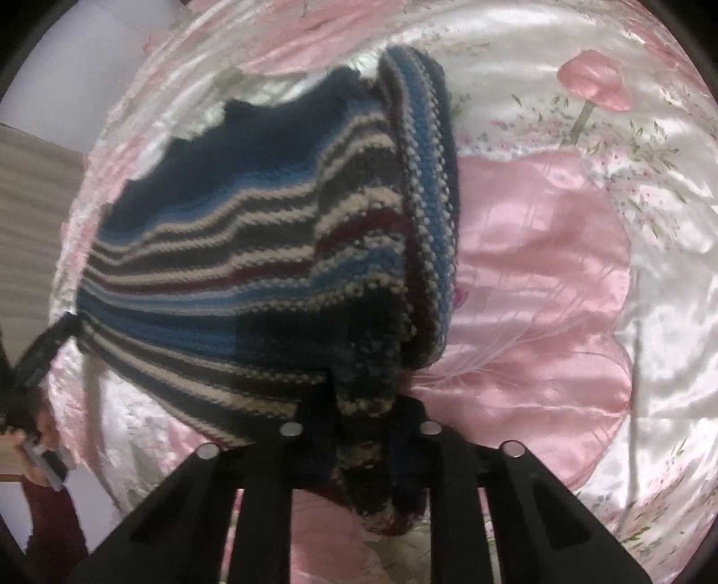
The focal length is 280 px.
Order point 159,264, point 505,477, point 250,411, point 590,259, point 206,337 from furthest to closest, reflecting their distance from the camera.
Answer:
1. point 159,264
2. point 206,337
3. point 250,411
4. point 590,259
5. point 505,477

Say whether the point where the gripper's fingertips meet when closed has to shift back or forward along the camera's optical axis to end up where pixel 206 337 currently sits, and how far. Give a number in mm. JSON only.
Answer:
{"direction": "forward", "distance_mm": 27}

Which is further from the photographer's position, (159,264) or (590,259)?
(159,264)

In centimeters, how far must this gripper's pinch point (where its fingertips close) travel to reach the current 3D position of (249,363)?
6.2

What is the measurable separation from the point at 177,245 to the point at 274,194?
101 mm

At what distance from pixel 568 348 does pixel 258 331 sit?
5.82 inches

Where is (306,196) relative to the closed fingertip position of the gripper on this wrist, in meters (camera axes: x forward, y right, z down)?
(0.016, -0.031, -0.098)

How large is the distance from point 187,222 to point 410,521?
0.799 ft

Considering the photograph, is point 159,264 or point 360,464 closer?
point 360,464

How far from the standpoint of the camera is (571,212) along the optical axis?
3.62 inches

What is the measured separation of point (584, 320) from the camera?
0.278 ft

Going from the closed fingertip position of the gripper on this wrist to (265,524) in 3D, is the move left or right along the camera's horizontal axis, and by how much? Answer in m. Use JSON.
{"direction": "left", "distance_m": 0.021}

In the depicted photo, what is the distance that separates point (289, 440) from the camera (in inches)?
2.81

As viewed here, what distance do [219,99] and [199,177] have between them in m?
0.157

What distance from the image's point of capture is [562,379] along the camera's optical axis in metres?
0.085

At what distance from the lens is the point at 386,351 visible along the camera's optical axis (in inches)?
3.40

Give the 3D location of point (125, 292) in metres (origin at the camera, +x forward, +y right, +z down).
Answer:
(0.206, -0.238, -0.013)

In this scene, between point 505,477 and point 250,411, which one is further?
point 250,411

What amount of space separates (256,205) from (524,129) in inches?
6.41

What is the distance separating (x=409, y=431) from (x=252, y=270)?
117 mm

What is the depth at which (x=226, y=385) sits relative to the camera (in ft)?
0.470

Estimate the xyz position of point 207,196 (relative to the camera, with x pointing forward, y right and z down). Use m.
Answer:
(0.180, -0.119, -0.085)

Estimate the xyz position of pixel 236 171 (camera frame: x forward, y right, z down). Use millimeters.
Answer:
(172, -91, -99)

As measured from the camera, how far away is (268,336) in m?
0.137

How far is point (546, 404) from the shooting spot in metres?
0.086

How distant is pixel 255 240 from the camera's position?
14.9 centimetres

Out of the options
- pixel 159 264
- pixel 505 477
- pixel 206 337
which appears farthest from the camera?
pixel 159 264
